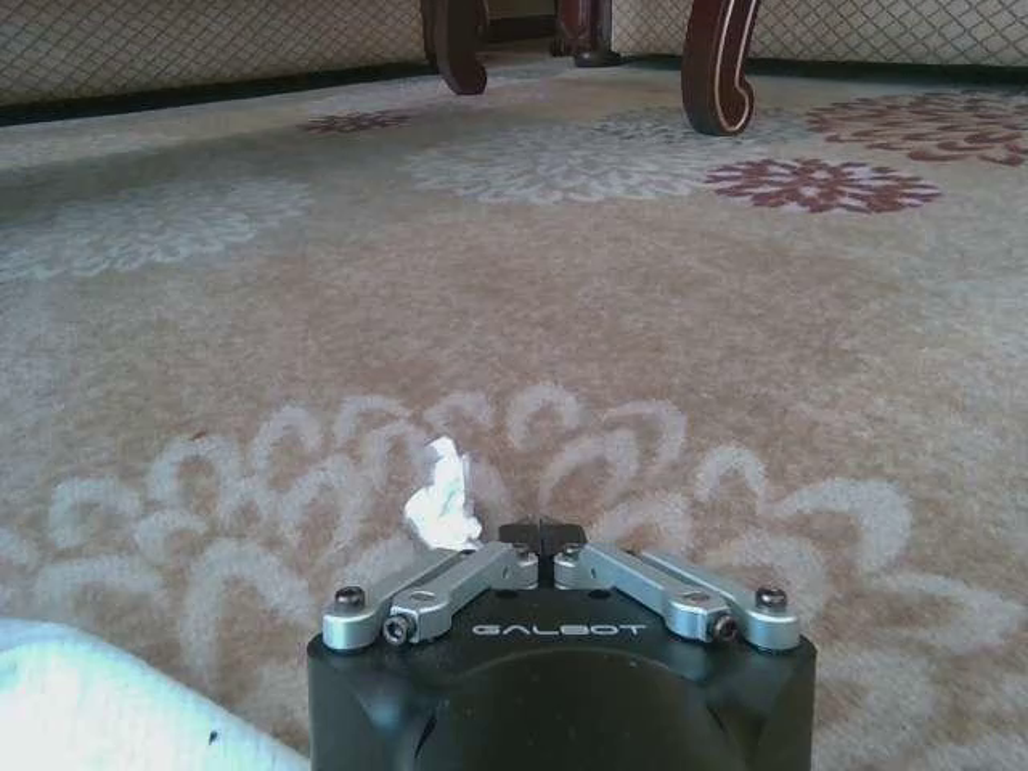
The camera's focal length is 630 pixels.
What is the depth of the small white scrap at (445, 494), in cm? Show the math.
True size ≈ 2.4 cm
Edges: (409, 501), (467, 491)
Size in the image = √((467 − 409)² + (501 − 491)²) = 59 px
Depth = focal length × true size / size in the image = 630 × 2.4 / 59 = 25.6 cm
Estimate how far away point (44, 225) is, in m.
0.654
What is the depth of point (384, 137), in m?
0.972
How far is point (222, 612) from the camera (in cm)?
21.9
